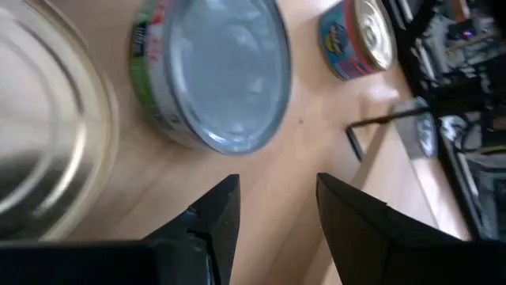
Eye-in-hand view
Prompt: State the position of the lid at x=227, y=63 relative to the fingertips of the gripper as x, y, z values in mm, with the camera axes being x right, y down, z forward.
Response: -22, -56, 16

